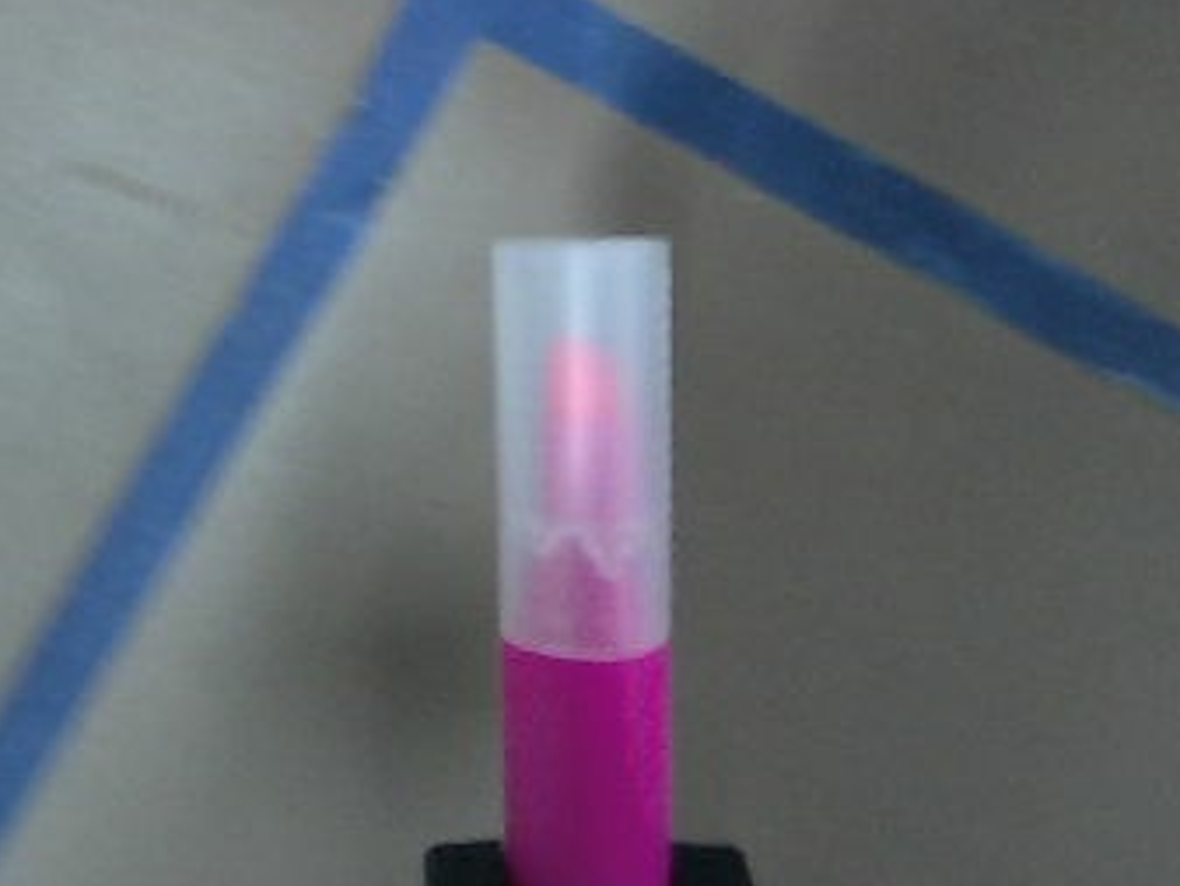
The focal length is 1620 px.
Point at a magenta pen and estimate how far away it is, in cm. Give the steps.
Pixel: (575, 302)
Endpoints: (505, 718), (666, 717)
Apparent size = √((666 - 505)² + (718 - 717)²) = 161 px
Physical size ≈ 1.4 cm
Depth = focal length × physical size / apparent size = 1620 × 1.4 / 161 = 14.1 cm
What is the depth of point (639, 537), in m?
0.141
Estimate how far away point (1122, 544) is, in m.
0.210
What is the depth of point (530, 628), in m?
0.142
